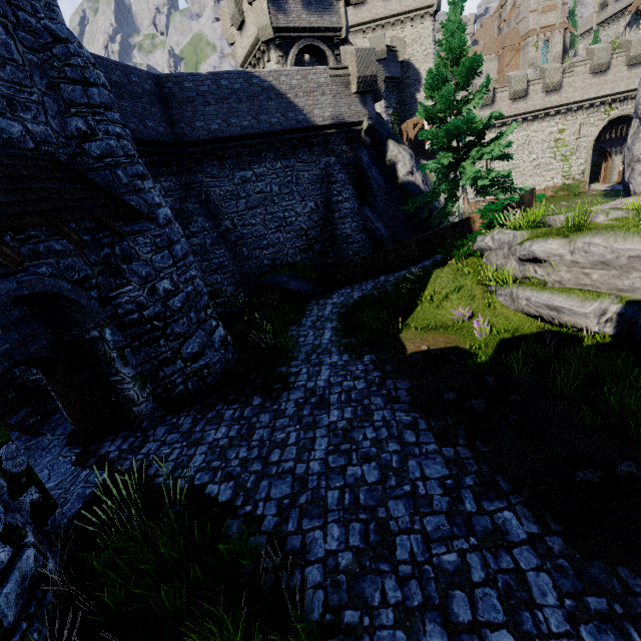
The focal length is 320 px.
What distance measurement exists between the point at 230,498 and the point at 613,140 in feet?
159

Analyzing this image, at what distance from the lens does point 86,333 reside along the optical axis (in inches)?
301

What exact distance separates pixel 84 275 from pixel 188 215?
861cm

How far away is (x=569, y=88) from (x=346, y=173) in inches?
1103

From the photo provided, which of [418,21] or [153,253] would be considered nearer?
[153,253]

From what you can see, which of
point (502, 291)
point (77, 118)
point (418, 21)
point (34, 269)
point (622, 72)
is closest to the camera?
point (34, 269)

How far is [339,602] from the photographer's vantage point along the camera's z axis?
4.06 meters

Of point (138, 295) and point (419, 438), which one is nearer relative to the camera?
point (419, 438)

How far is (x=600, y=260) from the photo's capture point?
761cm

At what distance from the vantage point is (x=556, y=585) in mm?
3785

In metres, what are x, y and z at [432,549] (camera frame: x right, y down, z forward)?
(1.53, 3.14, 4.39)

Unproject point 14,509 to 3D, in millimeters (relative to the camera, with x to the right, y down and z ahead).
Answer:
(-4841, 2987, 5070)

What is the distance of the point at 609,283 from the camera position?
773 centimetres

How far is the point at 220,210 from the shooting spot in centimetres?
1623

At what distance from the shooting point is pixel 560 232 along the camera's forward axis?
8.88m

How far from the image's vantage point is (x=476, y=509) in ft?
15.6

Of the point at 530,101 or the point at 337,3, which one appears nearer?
the point at 337,3

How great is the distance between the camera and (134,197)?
28.0 feet

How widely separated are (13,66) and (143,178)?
3.19m

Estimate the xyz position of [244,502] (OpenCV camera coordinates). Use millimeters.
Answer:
(-1365, 3281, 5785)

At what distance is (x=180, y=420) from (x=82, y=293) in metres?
3.84

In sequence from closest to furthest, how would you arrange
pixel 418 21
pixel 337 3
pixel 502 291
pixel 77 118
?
1. pixel 77 118
2. pixel 502 291
3. pixel 337 3
4. pixel 418 21

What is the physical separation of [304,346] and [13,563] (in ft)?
26.6
